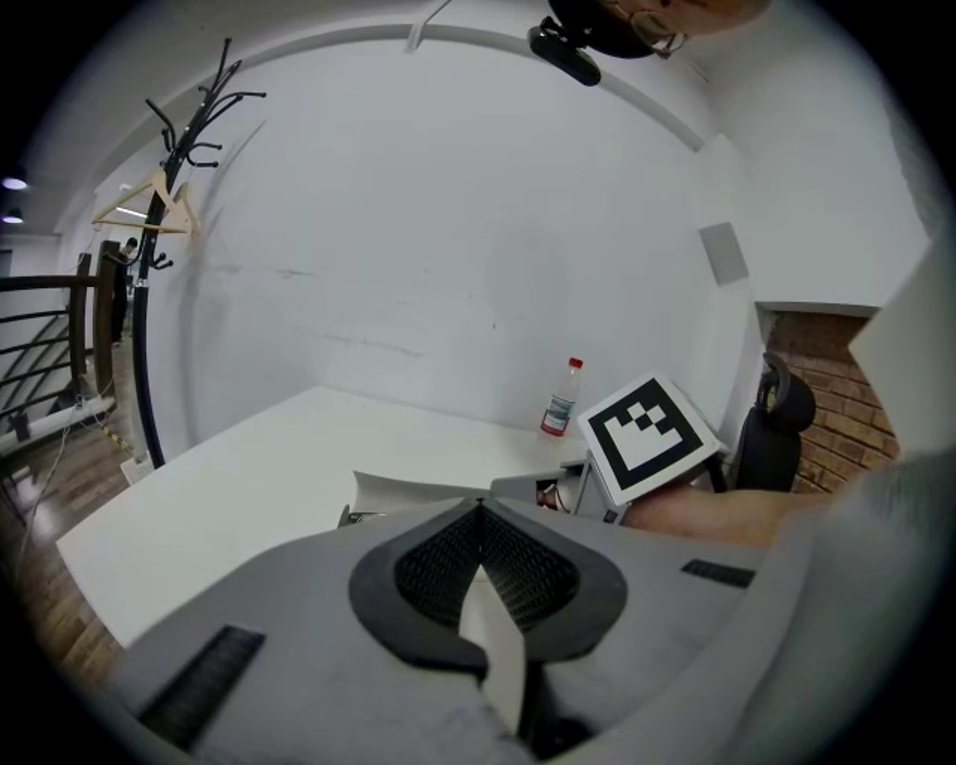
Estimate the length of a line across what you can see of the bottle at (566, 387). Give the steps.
Physical size ≈ 19.2 cm
Edge pixels: (551, 433), (576, 359)
Apparent size = √((576 − 551)² + (433 − 359)²) = 78 px
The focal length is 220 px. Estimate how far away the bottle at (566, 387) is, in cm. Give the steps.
Depth = focal length × physical size / apparent size = 220 × 19.2 / 78 = 54.2 cm
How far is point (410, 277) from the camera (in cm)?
53.9
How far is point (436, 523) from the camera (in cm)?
7.5
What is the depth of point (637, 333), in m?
0.634
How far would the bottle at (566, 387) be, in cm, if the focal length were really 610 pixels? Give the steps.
Depth = focal length × physical size / apparent size = 610 × 19.2 / 78 = 150.2 cm
